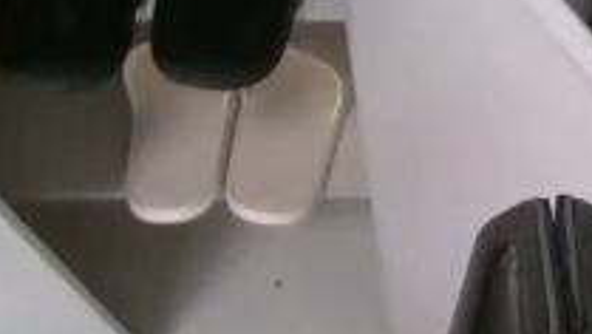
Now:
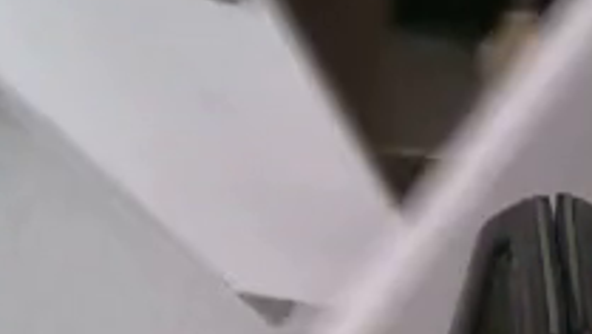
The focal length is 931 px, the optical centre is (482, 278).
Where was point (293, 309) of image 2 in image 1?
out of view
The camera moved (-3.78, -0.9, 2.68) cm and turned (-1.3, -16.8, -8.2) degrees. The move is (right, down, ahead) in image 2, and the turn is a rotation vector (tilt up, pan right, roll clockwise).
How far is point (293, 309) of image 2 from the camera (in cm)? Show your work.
Same point in image 1: out of view, so can't triangulate
Depth ~ 117.6 cm
